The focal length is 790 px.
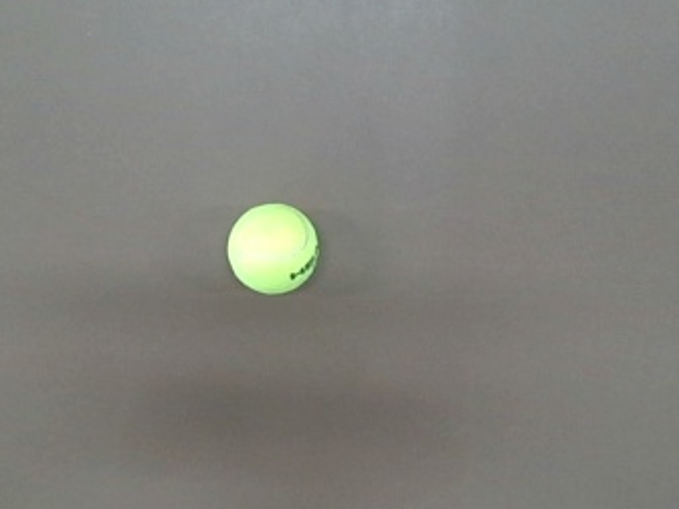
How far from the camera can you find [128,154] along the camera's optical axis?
58.8 centimetres

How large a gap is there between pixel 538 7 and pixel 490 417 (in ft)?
1.040

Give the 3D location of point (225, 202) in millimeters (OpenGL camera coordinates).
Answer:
(-88, 39, -598)

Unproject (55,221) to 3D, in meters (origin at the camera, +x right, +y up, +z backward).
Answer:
(-0.220, 0.026, -0.596)

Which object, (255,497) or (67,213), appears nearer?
(67,213)

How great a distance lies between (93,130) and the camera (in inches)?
22.96

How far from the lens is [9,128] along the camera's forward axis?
1.906 feet

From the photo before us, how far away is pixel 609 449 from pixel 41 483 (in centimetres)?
47.1

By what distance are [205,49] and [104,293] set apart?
0.670ft

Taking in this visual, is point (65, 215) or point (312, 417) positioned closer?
point (65, 215)

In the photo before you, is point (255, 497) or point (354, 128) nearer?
point (354, 128)

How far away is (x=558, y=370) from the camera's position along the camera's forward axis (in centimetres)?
63.1

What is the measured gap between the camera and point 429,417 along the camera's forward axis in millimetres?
636

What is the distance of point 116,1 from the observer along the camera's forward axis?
1.856ft

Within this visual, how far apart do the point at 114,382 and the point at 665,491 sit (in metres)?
0.462

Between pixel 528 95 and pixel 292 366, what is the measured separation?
0.275m

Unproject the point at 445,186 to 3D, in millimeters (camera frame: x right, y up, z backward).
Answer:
(80, 51, -600)

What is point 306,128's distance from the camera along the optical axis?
1.931ft

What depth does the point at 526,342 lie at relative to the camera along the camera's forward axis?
2.054 ft

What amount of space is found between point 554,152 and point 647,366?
189 mm

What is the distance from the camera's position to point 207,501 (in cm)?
64.5
